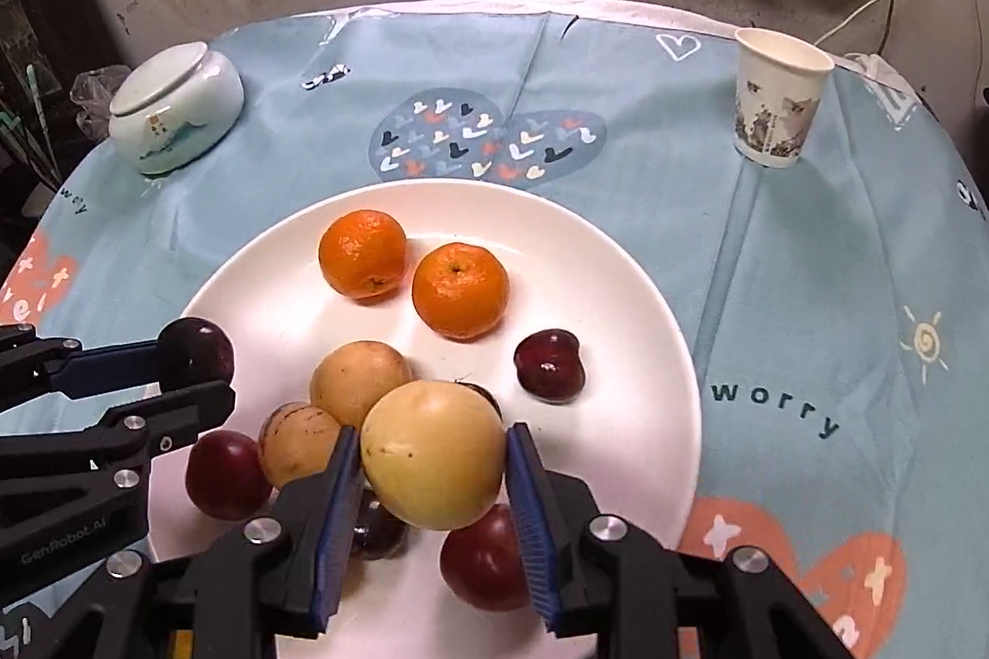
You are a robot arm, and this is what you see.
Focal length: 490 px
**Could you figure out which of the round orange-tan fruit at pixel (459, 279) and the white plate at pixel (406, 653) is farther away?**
round orange-tan fruit

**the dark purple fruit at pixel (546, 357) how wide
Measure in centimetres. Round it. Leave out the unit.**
3

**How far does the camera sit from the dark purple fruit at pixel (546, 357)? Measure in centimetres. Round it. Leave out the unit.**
20

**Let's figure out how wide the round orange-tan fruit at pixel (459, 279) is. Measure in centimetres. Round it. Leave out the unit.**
4

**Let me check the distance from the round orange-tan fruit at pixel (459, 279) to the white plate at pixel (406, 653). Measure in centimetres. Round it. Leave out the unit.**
16

